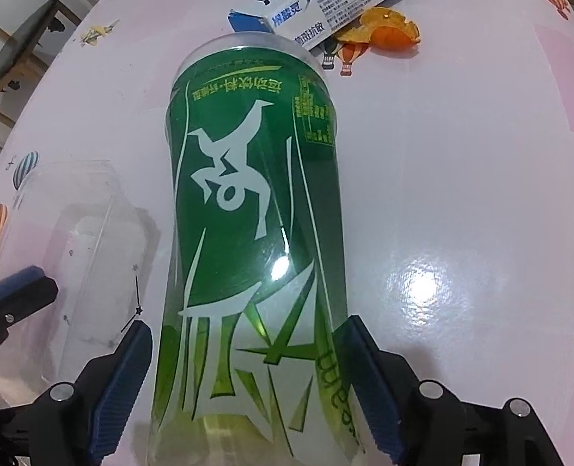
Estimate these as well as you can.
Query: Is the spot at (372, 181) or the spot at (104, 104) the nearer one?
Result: The spot at (372, 181)
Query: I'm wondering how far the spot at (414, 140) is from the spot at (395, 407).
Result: 0.124 m
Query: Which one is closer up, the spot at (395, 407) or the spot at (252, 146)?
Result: The spot at (395, 407)
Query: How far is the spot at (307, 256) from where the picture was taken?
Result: 0.101 m
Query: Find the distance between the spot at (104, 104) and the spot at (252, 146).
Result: 0.212 m
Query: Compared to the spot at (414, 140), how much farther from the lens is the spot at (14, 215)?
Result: 0.081 m
